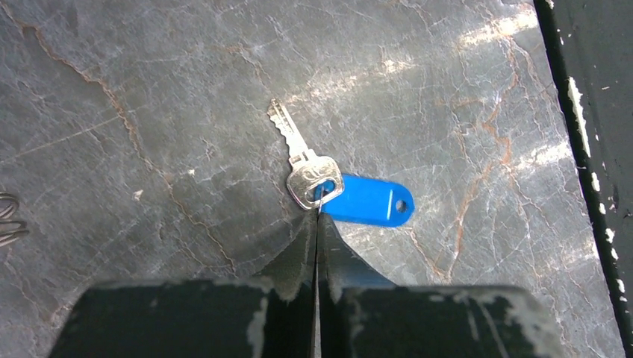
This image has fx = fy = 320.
- Is the spot at (86, 33) in front of the spot at (356, 262), as seen from the camera? Return JSON.
- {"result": false}
- So which is further, the silvery key located at (306, 170) or the spot at (599, 212)? Return JSON.
- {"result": "spot at (599, 212)"}
- Quick one: depth of the spot at (426, 150) (inches)? Return JSON.
- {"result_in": 6.4}
- Estimate the distance between the camera and the blue plastic tag located at (370, 200). Measure in inches. Return JSON.
- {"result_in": 6.1}
